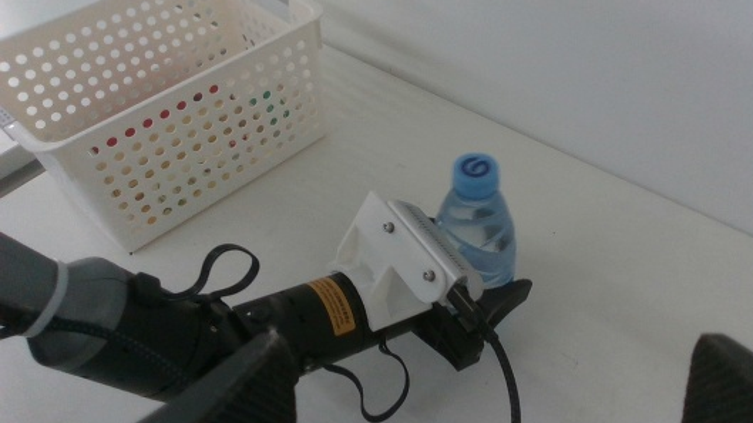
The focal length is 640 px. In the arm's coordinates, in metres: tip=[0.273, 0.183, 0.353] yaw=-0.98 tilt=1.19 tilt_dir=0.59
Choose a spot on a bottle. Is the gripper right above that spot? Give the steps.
Bottle: at (473, 217)
Going straight down, the gripper lands: below the picture
Gap right in the picture: about 0.006 m
Gap up in the picture: about 0.248 m
Picture right, in the arm's axes = (cos(yaw), sin(yaw)) = (cos(-0.98), sin(-0.98)) = (0.557, -0.830)
Picture up, in the arm's axes = (-sin(yaw), cos(yaw)) = (0.830, 0.557)
Move = gap right * picture right + gap up * picture up = 0.006 * (0.557, -0.830) + 0.248 * (0.830, 0.557) = (0.209, 0.133) m
Target = tip + move = (0.273, 0.183) + (0.209, 0.133) = (0.482, 0.316) m
Distance to move = sqrt(0.209^2 + 0.133^2) = 0.248 m
Lined up (within 0.02 m)? 0.248 >= 0.02, so no
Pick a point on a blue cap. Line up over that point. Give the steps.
Blue cap: at (476, 168)
Going straight down, the gripper lands: below the picture
Gap right in the picture: about 0.008 m
Gap up in the picture: about 0.267 m
Picture right, in the arm's axes = (cos(yaw), sin(yaw)) = (cos(-0.98), sin(-0.98)) = (0.557, -0.830)
Picture up, in the arm's axes = (-sin(yaw), cos(yaw)) = (0.830, 0.557)
Move = gap right * picture right + gap up * picture up = 0.008 * (0.557, -0.830) + 0.267 * (0.830, 0.557) = (0.226, 0.142) m
Target = tip + move = (0.273, 0.183) + (0.226, 0.142) = (0.499, 0.325) m
Distance to move = sqrt(0.226^2 + 0.142^2) = 0.267 m
Lined up to begin with (within 0.02 m)? 0.267 >= 0.02, so no
